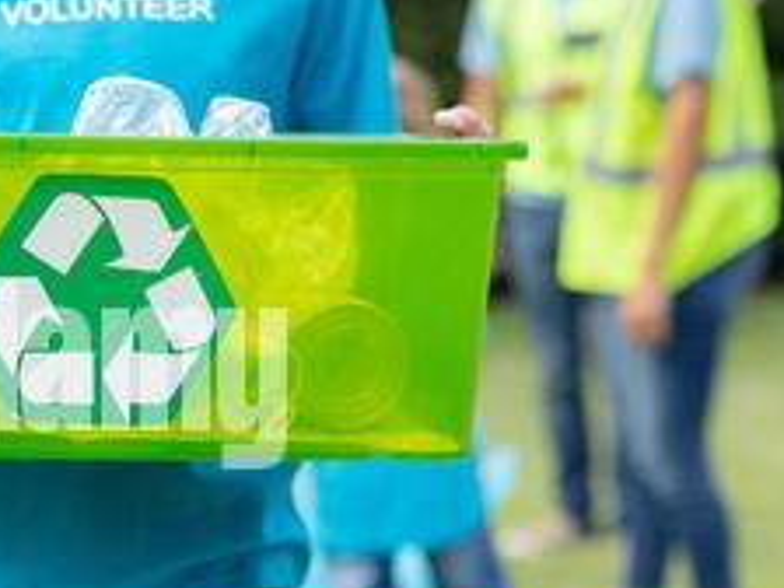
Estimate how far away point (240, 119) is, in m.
1.740
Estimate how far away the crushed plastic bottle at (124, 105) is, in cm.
171.5
